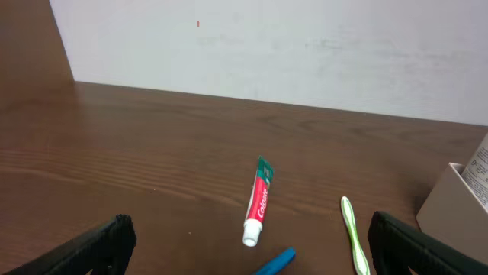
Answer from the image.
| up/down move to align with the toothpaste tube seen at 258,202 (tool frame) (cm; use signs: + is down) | 13.3 |
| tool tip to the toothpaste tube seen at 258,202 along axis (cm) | 16.8 |
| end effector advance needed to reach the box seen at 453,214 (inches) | 4.7 |
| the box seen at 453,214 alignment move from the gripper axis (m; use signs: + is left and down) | (-0.212, 0.108) |
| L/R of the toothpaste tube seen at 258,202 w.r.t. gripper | right |
